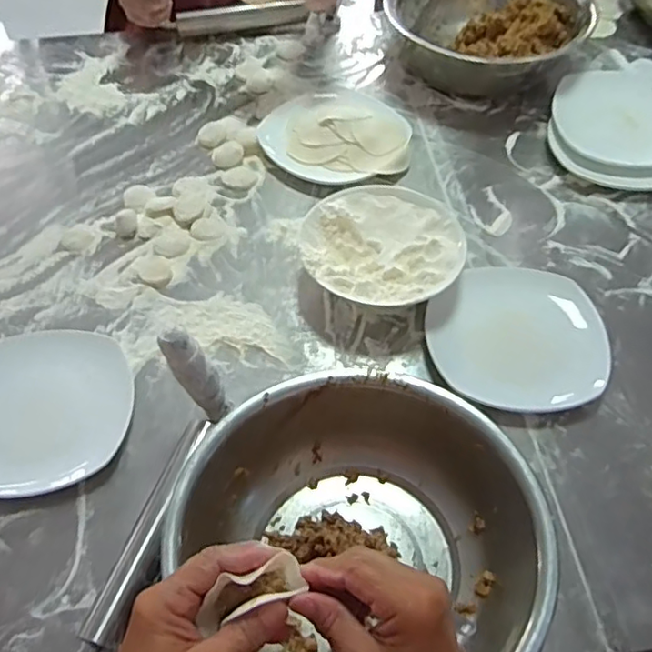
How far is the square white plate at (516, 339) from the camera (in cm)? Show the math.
Endpoints: (424, 339), (609, 339)
True size: about 19.2 cm
Size in the image = 609 - 424 = 185 px
Focal length: about 610 px
Depth = focal length * true size / size in the image = 610 * 19.2 / 185 = 63.3 cm
